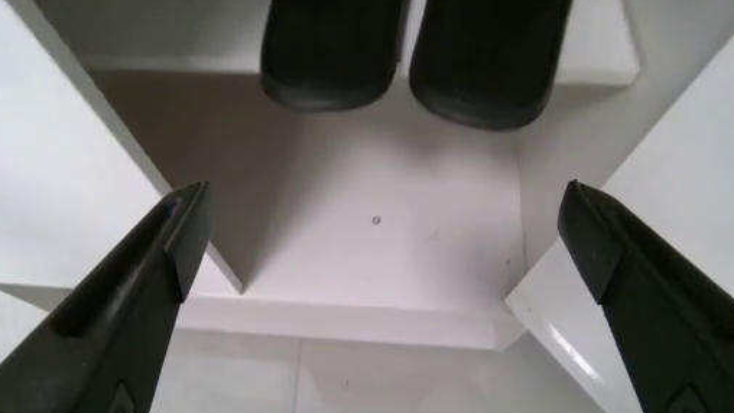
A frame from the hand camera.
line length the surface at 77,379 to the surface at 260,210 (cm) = 34.8
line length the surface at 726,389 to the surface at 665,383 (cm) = 1.6
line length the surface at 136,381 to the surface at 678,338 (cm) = 9.6
